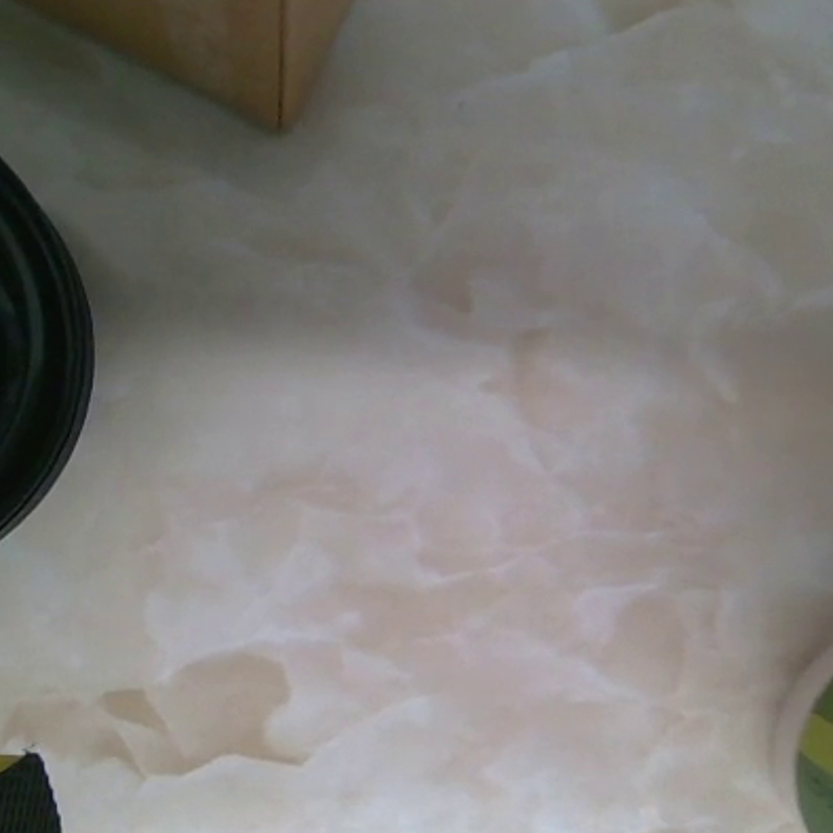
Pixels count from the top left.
If you stood in front of the camera looking at it, would the brown cardboard cup carrier be on your right? Answer: yes
If one arm comes in from the left edge of the photo and another from the right, which arm is farther from the brown cardboard cup carrier, left or right? Answer: right
